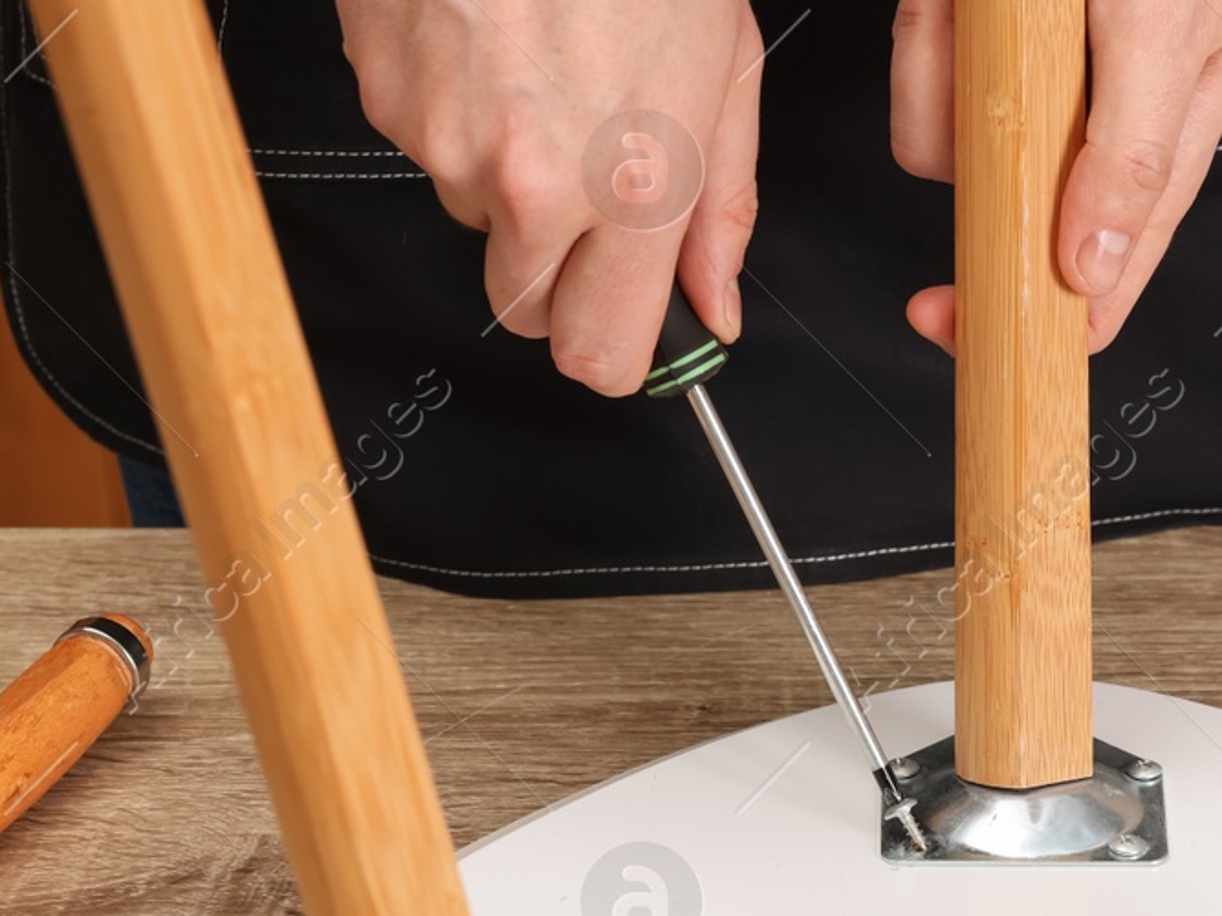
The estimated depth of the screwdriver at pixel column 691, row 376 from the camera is 83.1 cm.
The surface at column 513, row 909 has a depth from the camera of 77.7 cm.
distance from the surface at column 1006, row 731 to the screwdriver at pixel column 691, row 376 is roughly 10.7 cm
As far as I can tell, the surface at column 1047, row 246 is 76.6 cm from the camera.
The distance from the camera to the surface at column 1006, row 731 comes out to 80.6 cm.
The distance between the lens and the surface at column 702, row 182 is 81.8 cm.
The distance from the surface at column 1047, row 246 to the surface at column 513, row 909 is 17.6 cm.
